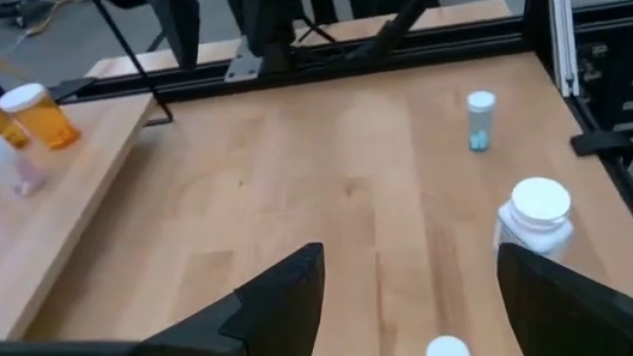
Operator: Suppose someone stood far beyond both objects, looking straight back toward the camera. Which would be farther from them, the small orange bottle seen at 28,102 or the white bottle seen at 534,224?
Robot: the white bottle
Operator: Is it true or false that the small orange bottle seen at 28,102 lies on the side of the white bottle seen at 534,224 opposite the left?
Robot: false
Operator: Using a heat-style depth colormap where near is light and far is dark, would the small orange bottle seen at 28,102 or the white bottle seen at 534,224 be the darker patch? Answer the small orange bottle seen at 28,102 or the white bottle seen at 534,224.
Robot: the small orange bottle
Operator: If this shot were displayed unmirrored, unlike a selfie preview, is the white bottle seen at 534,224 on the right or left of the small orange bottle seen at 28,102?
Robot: right
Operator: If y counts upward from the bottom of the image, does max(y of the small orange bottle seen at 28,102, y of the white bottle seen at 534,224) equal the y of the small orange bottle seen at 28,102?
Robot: yes
